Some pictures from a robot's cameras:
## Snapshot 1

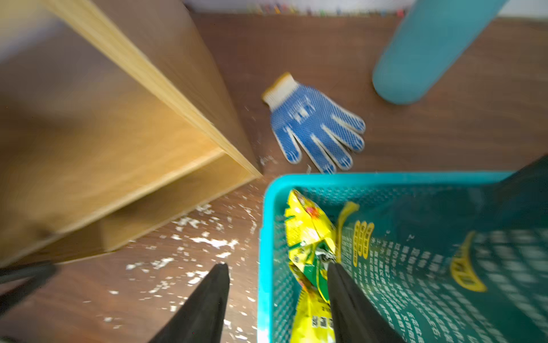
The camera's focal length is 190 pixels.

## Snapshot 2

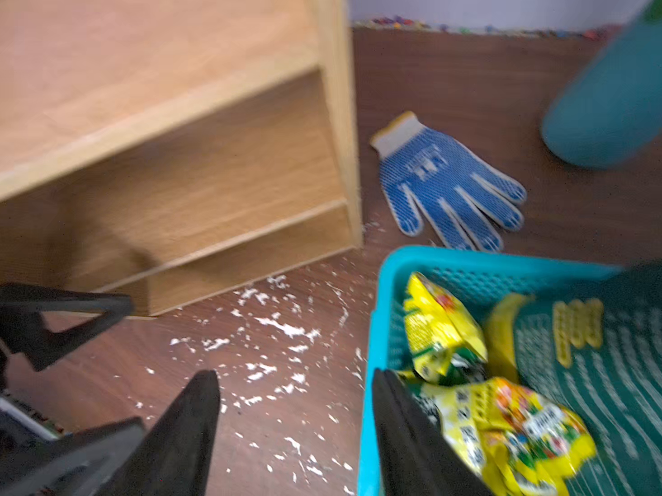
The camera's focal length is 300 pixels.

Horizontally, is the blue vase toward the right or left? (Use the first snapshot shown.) right
